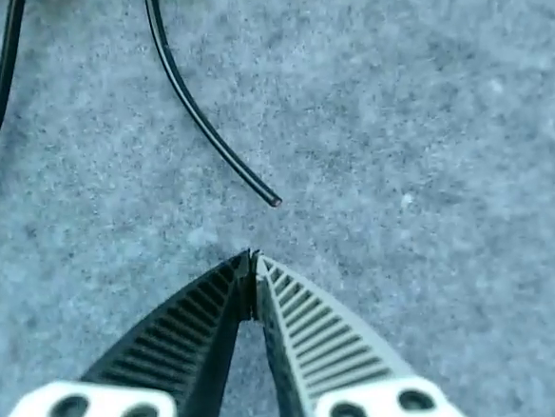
**Question:** Can you tell me which is farther away, the point at (12,355) or the point at (200,342)? Reply in plain English.
**Answer:** The point at (12,355) is deeper.

**Question:** Can you tell me which is farther away, the point at (174,308) or the point at (244,211)? Reply in plain English.
**Answer:** The point at (244,211) is deeper.

**Question:** the depth at the point at (473,249)? A rough figure will do. Reply in plain English.
**Answer:** Looks like 120 mm.

**Question:** Report the point-to-point distance between the point at (12,355) and the point at (174,308). A rough figure will do. Reply in plain English.
**Answer:** That's roughly 79 mm.

**Question:** Please report the distance between the lens and the point at (301,278). A rough figure will do. Reply in plain English.
**Answer:** Approximately 111 mm.

**Question:** Tell me if the point at (420,37) is beyond 100 mm from the camera. Write 1 for yes and 0 for no.
**Answer:** 1

**Question:** How far are the point at (420,37) and the point at (473,249) from each other? A rough figure will do. Reply in plain English.
**Answer:** It comes to 62 mm.

